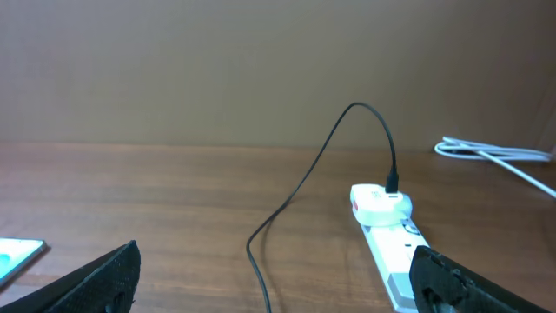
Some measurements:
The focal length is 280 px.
Is the socket at column 388, row 236 found on the right side of the jaws from the camera's view?
a) No
b) Yes
Answer:
b
What's the depth of the socket at column 388, row 236 in this frame?
a) 34 centimetres
b) 22 centimetres
Answer:
a
